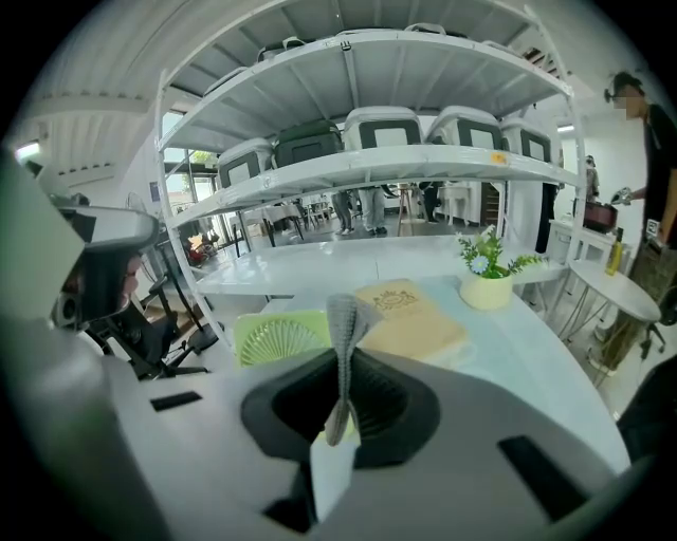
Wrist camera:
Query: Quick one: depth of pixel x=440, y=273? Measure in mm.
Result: approx. 487 millimetres
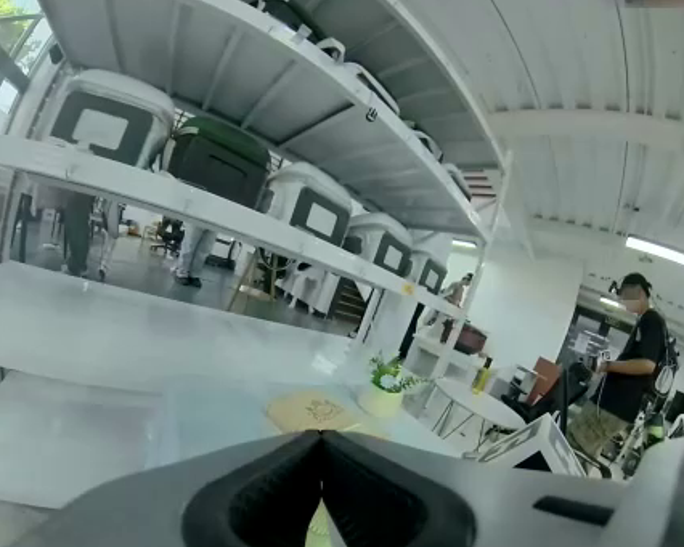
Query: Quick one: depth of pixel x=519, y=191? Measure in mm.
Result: approx. 2866 millimetres
